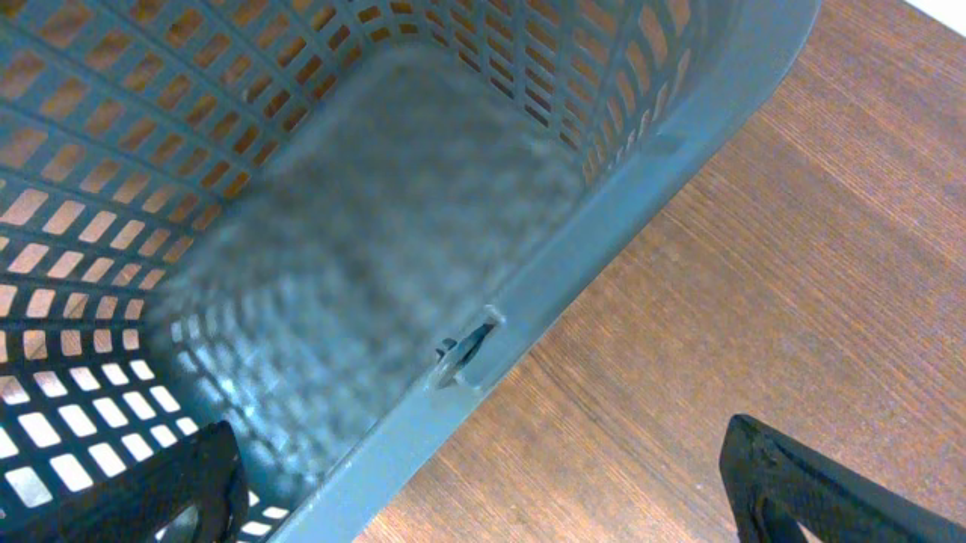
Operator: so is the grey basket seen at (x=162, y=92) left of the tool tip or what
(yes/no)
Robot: Yes
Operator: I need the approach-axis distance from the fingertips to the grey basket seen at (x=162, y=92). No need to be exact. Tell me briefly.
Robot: The approach-axis offset between the TCP and the grey basket seen at (x=162, y=92) is 9 inches.
